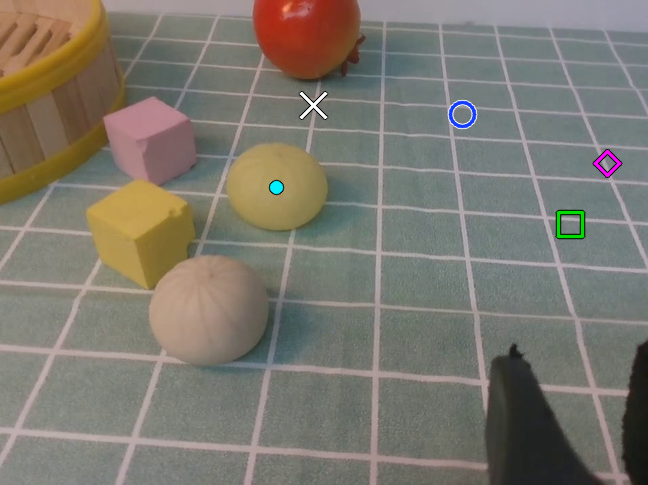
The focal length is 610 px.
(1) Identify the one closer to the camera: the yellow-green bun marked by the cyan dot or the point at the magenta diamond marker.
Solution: The yellow-green bun marked by the cyan dot
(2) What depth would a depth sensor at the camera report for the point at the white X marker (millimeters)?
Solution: Approximately 450mm
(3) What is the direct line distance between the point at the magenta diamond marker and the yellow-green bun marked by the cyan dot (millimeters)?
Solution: Approximately 219mm
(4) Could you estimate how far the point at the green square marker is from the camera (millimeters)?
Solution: Approximately 350mm
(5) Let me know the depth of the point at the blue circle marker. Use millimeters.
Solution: Approximately 438mm
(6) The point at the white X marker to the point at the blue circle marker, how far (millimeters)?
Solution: Approximately 108mm
